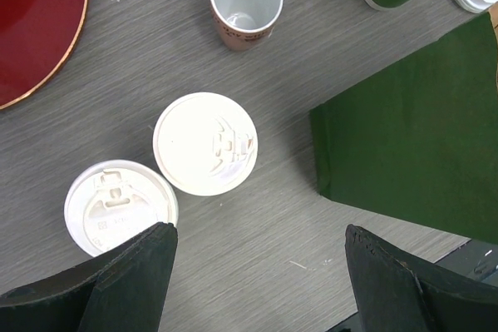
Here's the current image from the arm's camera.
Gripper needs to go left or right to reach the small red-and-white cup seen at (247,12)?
left

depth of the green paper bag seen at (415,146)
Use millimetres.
207

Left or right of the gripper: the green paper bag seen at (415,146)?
right

